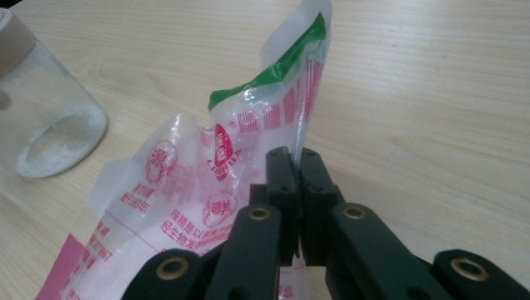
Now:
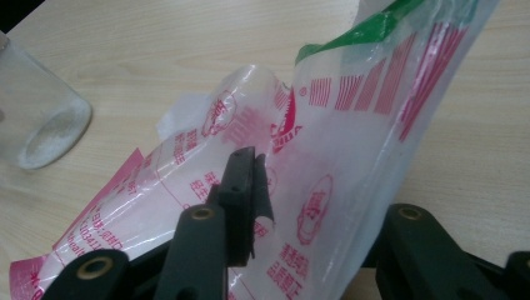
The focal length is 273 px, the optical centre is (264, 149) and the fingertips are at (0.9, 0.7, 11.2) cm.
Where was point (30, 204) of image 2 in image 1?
[19, 222]
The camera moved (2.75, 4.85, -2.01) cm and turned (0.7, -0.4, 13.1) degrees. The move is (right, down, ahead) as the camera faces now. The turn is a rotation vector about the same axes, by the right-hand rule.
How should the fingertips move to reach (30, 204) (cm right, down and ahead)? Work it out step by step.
In image 1: (19, 222)
Lens distortion: small
Without the rotation = (19, 222) rotated by (-0.7, 0.4, -13.1) degrees = (45, 279)
Shift in y = 279 - 204 = 75 px
Pixels from centre = 279 - 149 = 130 px
Depth = (focal length * move down - pixels from centre * move ahead) / shift = (273 * 4.85 - 130 * (-2.01)) / 75 = (1324.05 - (-261.3)) / 75 = 1585.35 / 75 = 21.1 cm
Right of the camera: about -18.3 cm
Down from the camera: about 4.3 cm
Offset = (right, down, depth) - fingertips = (-18.3, 4.3, 21.1) - (0.9, 0.7, 11.2) = (-19.2, 3.6, 9.9) cm
Is that point where the fingertips would close? no
